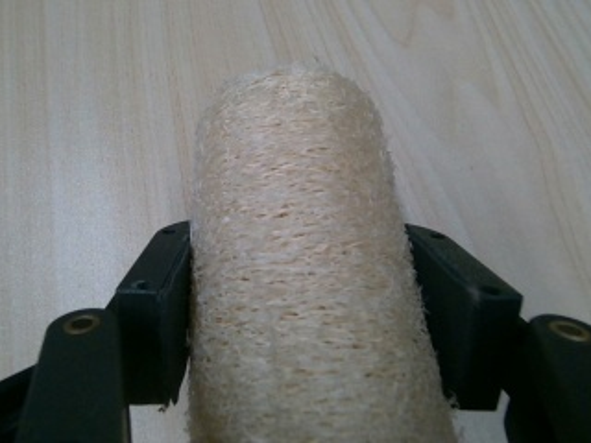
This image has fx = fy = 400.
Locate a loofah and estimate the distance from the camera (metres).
column 301, row 266, 0.058 m

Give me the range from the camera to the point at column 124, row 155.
roughly 0.126 m

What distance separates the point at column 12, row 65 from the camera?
roughly 0.135 m

